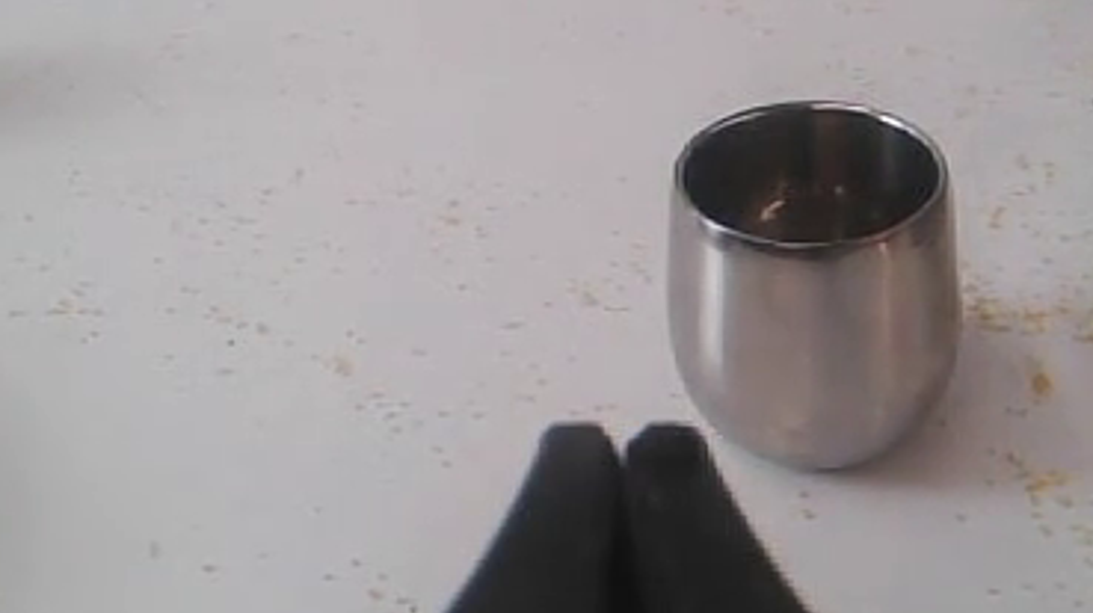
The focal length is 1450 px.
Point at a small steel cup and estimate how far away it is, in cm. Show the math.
Position in the image: (813, 208)
Endpoints: (816, 105), (816, 469)
Size in pixels = 469 − 105 = 364 px
Actual size ≈ 9.3 cm
Distance from the camera = focal length × actual size ÷ size in pixels = 1450 × 9.3 ÷ 364 = 37.0 cm
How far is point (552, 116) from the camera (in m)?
0.54
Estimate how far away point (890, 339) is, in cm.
34.5
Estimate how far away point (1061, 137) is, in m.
0.50
